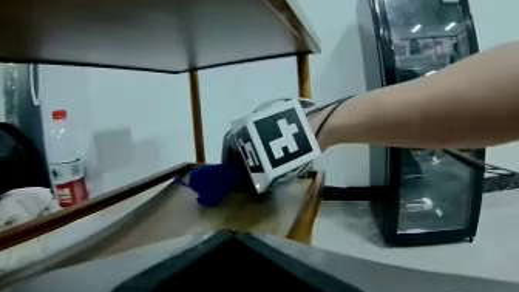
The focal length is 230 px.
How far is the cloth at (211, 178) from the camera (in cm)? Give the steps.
True size ≈ 6.0 cm
Endpoints: (200, 167), (228, 196)
Size in pixels = √((228 - 200)² + (196 - 167)²) = 40 px
Distance from the camera = focal length · true size / size in pixels = 230 · 6.0 / 40 = 34.5 cm
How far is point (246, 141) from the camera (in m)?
0.24
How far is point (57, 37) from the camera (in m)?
0.17
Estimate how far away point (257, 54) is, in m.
0.36
